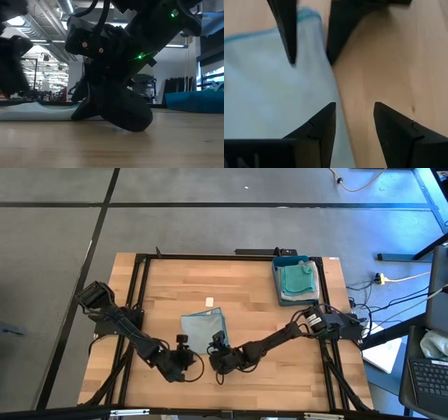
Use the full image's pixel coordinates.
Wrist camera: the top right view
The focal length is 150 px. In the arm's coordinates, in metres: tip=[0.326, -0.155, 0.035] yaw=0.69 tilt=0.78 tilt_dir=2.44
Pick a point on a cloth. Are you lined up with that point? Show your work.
Cloth: at (247, 84)
Spot straight below the gripper: (359, 121)
Error right in the image ~ -0.139 m
Error up in the image ~ 0.052 m
Image right, in the arm's axes = (cos(yaw), sin(yaw)) = (cos(0.69), sin(0.69)) = (0.771, 0.637)
Image up, in the arm's axes = (-sin(yaw), cos(yaw)) = (-0.637, 0.771)
Move = error right * image right + error up * image up = -0.139 * (0.771, 0.637) + 0.052 * (-0.637, 0.771) = (-0.140, -0.048) m
Target = tip + move = (0.326, -0.155) + (-0.140, -0.048) = (0.186, -0.203) m
Distance to move = sqrt((-0.140)**2 + (-0.048)**2) = 0.148 m
Lined up (within 0.02 m)? 0.148 >= 0.02, so no
